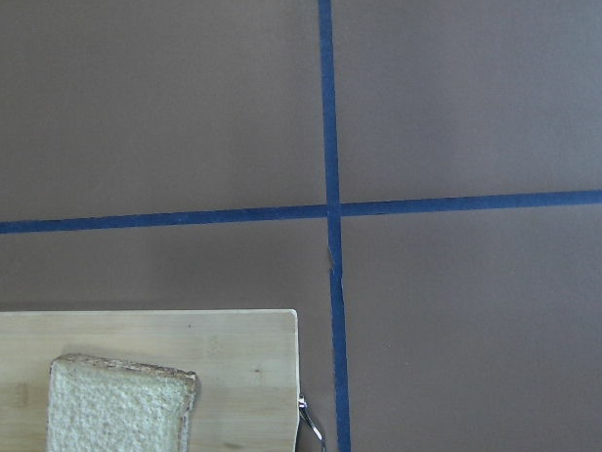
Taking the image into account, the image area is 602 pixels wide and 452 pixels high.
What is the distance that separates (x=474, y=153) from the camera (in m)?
0.348

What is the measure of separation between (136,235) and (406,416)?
10.05 inches

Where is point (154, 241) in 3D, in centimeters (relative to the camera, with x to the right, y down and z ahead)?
(-11.9, 1.2, 36.6)

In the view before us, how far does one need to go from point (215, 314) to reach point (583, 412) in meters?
0.283

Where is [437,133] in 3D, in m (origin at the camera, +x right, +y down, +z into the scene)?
(0.106, -0.072, 0.351)

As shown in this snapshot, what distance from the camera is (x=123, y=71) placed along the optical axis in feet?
1.231

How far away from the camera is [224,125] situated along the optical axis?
36.6 cm

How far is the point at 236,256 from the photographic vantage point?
360mm

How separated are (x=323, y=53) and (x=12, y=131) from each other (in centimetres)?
27.0

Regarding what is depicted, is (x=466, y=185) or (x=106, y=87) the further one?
(x=106, y=87)

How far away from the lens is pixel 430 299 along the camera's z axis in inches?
13.62

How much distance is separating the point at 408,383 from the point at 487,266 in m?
0.106

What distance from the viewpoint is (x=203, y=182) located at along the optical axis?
36.5 centimetres

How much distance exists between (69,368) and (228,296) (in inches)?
5.10

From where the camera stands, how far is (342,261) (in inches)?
13.88

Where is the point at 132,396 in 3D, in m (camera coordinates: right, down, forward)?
(-0.128, 0.130, 0.342)

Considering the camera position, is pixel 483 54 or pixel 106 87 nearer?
pixel 483 54

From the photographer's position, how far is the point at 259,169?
362 mm

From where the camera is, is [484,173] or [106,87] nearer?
[484,173]

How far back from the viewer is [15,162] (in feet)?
1.245

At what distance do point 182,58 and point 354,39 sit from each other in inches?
5.55
